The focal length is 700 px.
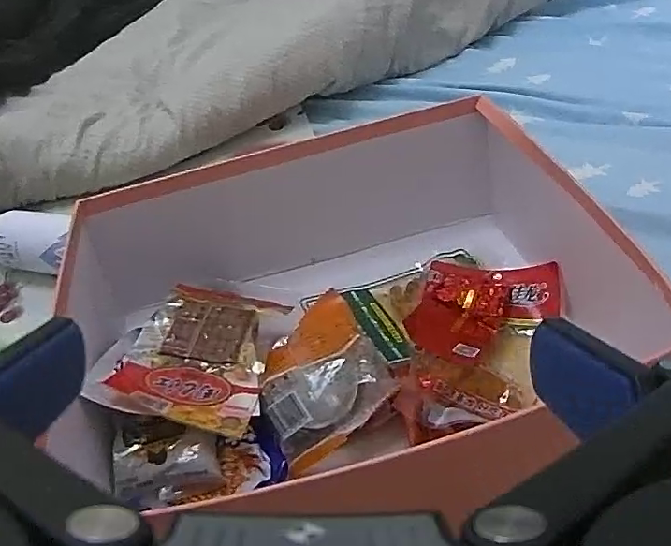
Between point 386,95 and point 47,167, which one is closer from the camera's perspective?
point 47,167

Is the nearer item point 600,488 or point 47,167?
point 600,488

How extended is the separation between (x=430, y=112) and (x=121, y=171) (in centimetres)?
36.4

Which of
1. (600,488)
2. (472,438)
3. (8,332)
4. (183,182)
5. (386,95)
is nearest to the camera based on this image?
(600,488)

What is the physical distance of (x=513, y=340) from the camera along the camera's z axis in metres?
0.449

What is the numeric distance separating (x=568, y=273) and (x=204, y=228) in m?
0.280

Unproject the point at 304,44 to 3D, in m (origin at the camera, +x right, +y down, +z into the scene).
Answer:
(-0.034, -0.252, 0.737)

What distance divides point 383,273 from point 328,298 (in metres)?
0.090

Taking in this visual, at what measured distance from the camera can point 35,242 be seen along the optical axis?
606mm

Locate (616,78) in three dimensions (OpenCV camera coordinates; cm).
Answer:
(32.5, -21.4, 72.8)

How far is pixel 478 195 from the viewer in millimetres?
577

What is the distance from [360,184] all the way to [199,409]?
226 mm

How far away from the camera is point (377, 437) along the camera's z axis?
16.46 inches

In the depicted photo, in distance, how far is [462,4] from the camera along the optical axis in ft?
2.705

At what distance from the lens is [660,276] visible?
1.077 ft

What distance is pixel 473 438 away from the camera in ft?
0.936

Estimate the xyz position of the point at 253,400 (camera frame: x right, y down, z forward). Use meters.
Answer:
(-0.051, 0.081, 0.430)

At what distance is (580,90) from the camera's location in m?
0.718

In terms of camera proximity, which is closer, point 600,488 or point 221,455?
point 600,488

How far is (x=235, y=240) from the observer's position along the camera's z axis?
21.90 inches

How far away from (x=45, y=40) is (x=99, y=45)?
3.08 inches

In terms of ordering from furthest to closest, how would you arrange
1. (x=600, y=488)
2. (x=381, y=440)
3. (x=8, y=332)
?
(x=8, y=332) → (x=381, y=440) → (x=600, y=488)

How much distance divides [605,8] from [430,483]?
0.810 m
